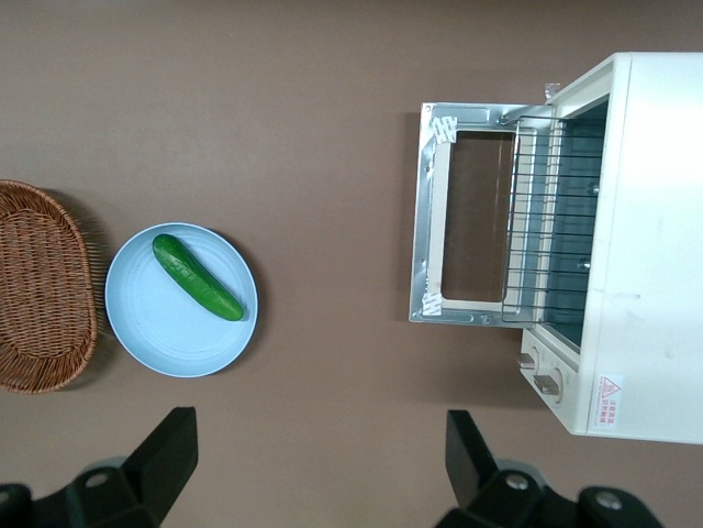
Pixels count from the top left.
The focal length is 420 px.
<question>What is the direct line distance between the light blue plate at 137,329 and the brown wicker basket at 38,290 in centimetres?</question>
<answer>16.2</answer>
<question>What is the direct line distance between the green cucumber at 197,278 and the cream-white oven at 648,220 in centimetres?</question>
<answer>52.5</answer>
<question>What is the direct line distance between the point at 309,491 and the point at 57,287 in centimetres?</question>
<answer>49.1</answer>
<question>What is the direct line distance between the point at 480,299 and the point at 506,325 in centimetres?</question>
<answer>5.5</answer>
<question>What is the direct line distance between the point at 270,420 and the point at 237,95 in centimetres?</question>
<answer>48.0</answer>
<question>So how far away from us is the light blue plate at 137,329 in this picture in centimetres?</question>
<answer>62.2</answer>
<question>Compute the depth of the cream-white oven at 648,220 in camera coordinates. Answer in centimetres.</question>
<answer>37.6</answer>
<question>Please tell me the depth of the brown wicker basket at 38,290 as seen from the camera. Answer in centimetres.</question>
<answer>62.7</answer>
